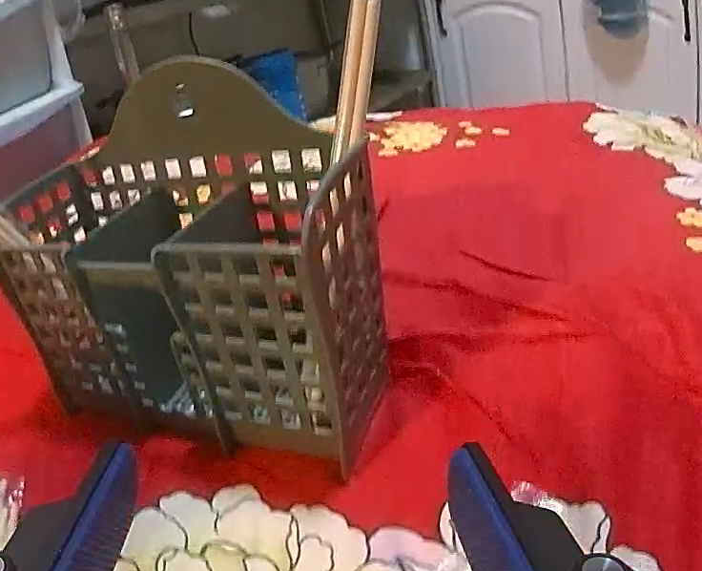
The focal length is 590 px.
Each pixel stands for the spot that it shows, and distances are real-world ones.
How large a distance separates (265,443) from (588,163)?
369 mm

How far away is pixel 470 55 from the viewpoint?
5.621ft

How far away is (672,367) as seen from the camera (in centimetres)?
24.7

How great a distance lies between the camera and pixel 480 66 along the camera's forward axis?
1.719 meters

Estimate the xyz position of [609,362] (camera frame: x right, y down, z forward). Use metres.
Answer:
(0.123, 0.035, 0.257)

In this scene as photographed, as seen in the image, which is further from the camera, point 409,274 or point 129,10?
point 129,10

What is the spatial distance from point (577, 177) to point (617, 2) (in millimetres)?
1293

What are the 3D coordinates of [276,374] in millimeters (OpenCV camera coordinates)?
(-29, 35, 225)

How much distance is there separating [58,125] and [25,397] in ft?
1.988

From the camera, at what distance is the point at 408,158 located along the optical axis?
0.515m

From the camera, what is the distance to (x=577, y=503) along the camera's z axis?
0.659 feet

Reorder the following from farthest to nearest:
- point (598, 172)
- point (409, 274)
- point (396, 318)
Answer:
point (598, 172) → point (409, 274) → point (396, 318)

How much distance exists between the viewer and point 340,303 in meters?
0.217

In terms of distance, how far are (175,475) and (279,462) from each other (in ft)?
0.159

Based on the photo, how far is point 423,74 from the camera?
1759 mm

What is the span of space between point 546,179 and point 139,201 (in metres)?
0.320

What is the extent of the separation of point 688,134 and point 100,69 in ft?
2.960

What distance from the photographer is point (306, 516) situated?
0.724 ft

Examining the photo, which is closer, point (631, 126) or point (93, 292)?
point (93, 292)

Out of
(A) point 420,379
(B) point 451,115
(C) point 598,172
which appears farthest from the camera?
(B) point 451,115

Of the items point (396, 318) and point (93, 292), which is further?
point (396, 318)

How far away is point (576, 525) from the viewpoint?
0.193m

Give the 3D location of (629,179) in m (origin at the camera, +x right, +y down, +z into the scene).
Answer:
(0.229, -0.087, 0.435)
